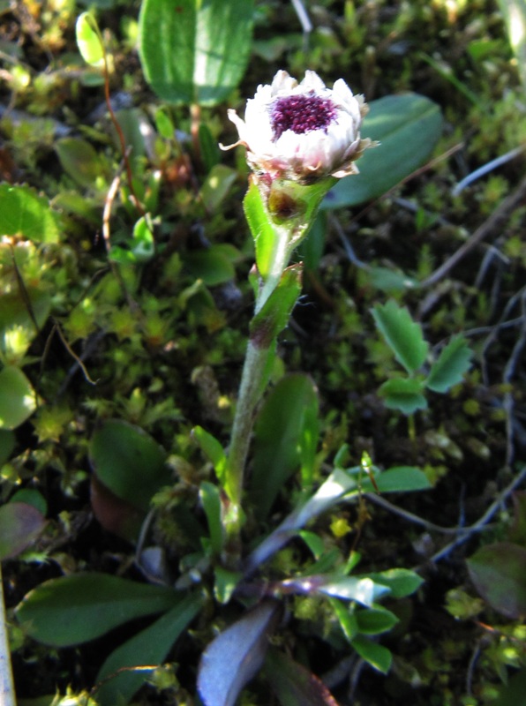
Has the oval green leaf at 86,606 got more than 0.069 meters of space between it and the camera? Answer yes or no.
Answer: Yes.
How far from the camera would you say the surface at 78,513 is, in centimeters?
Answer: 12.8 centimeters.
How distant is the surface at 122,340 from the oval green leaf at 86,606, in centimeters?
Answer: 3.7 centimeters.
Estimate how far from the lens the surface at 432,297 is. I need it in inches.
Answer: 6.1 inches.
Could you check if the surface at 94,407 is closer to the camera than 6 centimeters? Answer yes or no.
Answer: No.
